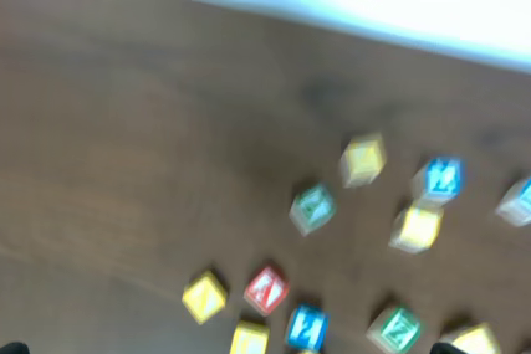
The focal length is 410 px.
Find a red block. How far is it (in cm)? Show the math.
Location: (266, 291)
Endpoints: (253, 304), (280, 277)
Size in the image = sqrt((280 - 253)**2 + (304 - 277)**2) = 38 px
Real size ~ 3.5 cm
Depth = focal length * real size / size in the image = 410 * 3.5 / 38 = 37.8 cm
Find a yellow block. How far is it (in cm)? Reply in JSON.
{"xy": [476, 342], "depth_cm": 35.6}
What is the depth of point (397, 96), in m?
0.45
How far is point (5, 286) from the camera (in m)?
0.41
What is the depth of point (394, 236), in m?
0.40
